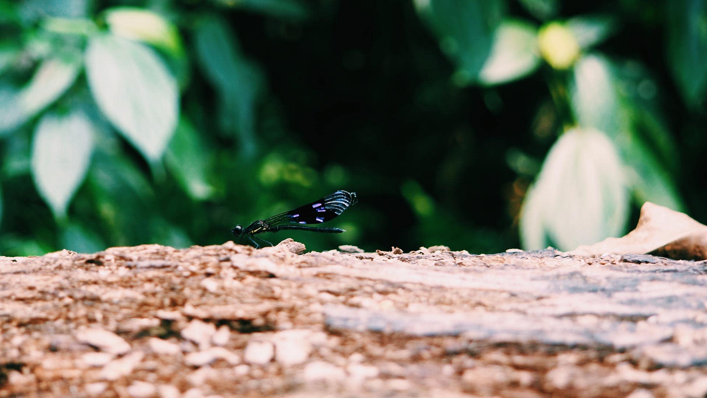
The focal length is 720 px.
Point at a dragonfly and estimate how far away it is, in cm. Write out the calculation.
Location: (301, 217)
Opposite edges: (236, 236), (358, 200)
Span in pixels = √((358 − 236)² + (236 − 200)²) = 127 px
Actual span ≈ 3.4 cm
Distance = focal length × actual span / span in pixels = 720 × 3.4 / 127 = 19.3 cm
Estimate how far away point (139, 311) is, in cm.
14.3
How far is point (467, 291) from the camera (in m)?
0.147
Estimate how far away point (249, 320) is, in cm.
14.1
